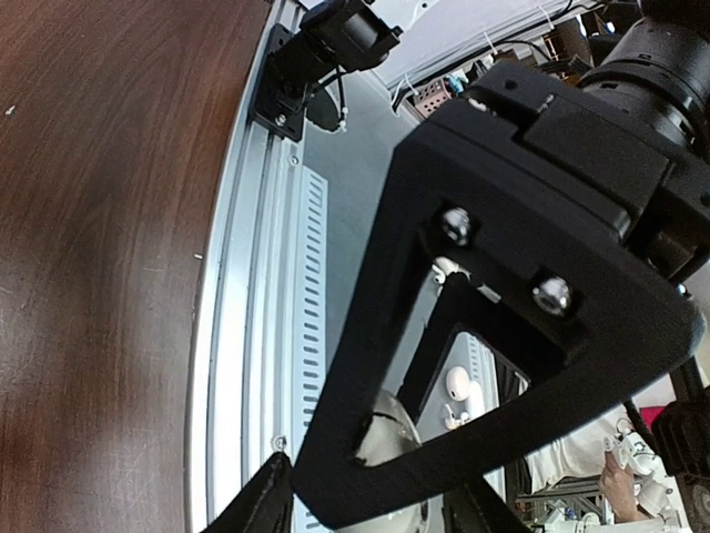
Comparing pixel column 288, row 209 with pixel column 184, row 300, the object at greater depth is pixel column 288, row 209.
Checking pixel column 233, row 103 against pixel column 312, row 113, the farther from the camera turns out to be pixel column 312, row 113.
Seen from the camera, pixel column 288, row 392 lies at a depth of 29.3 cm.
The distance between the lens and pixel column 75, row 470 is 14.9 cm.
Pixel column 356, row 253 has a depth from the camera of 42.2 cm.
